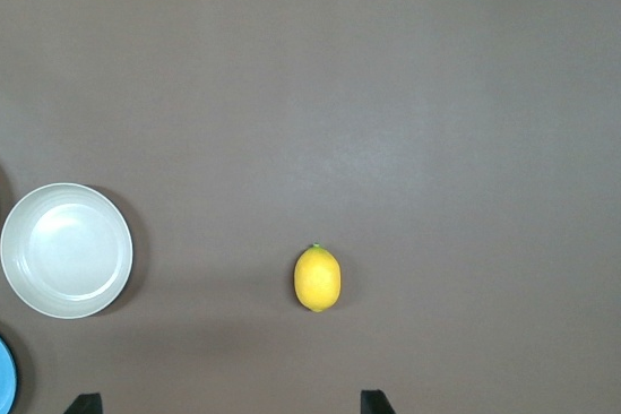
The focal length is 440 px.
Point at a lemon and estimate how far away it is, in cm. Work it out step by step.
Pixel: (318, 282)
Edges: (317, 243), (317, 311)
Size in the image = 311 - 243 = 68 px
Real size: about 9.2 cm
Distance = focal length * real size / size in the image = 440 * 9.2 / 68 = 59.5 cm
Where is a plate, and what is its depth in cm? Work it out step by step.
Pixel: (67, 250)
Edges: (66, 183), (66, 318)
Size in the image = 318 - 183 = 135 px
Real size: about 19.7 cm
Distance = focal length * real size / size in the image = 440 * 19.7 / 135 = 64.2 cm
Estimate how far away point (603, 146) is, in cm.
59.7
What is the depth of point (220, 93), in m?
0.623
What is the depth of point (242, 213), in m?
0.634
